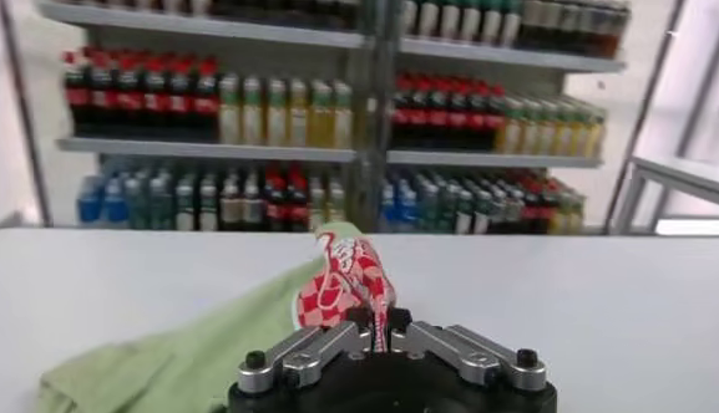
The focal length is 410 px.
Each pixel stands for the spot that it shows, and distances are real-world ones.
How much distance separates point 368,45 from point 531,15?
1.944ft

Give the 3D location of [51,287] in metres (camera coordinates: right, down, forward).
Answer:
(-0.307, 0.081, 0.400)

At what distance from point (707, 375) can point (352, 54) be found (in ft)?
4.631

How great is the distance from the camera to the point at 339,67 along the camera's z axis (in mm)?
1603

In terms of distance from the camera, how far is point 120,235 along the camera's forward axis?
0.511 meters

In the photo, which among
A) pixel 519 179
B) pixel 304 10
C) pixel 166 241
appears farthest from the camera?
pixel 519 179

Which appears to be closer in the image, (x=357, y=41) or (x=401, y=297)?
(x=401, y=297)

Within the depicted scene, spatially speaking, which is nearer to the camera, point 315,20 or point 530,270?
point 530,270

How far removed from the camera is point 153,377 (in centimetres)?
29.5

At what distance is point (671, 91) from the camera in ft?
7.528

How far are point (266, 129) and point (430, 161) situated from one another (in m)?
0.569

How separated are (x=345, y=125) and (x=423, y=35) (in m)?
0.388

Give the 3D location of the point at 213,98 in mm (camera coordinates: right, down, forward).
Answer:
(-452, -333, 1270)

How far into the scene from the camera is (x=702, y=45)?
2223 mm

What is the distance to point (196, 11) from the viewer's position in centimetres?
119.8

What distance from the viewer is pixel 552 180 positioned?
1760 mm

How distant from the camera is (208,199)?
135.0cm

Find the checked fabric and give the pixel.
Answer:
[352,283]
